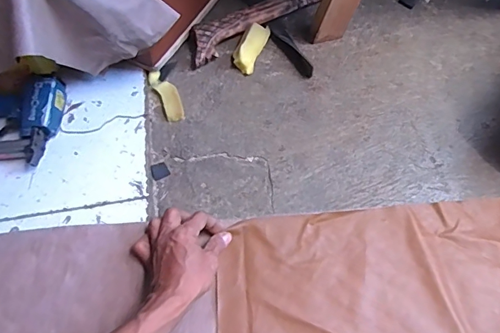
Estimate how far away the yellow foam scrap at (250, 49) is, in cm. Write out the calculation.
Edge pixels: (266, 26), (243, 75)
True size ≈ 9.5 cm
Size in the image = sqrt((266 - 243)^2 + (75 - 26)^2) = 54 px
Focal length ≈ 420 px
Distance = focal length * true size / size in the image = 420 * 9.5 / 54 = 73.9 cm
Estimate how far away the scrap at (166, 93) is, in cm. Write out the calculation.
Edge pixels: (155, 71), (180, 120)
True size ≈ 9.3 cm
Size in the image = sqrt((180 - 155)^2 + (120 - 71)^2) = 55 px
Distance = focal length * true size / size in the image = 420 * 9.3 / 55 = 71.0 cm
